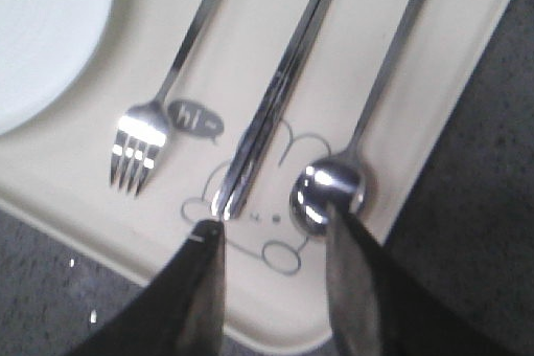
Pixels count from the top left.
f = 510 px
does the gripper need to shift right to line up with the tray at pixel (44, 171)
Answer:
nope
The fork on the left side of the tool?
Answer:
yep
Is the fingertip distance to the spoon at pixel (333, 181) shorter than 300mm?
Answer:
yep
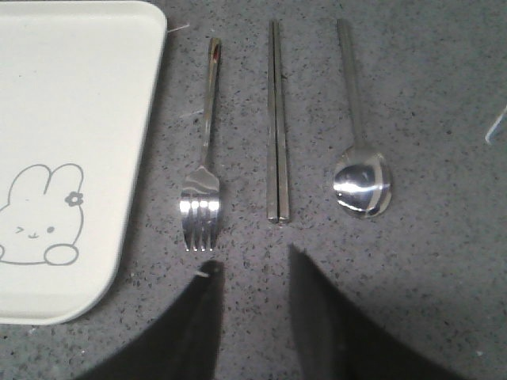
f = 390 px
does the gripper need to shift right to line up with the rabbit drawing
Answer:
nope
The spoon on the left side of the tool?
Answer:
nope
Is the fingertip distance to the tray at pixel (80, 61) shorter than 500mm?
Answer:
yep
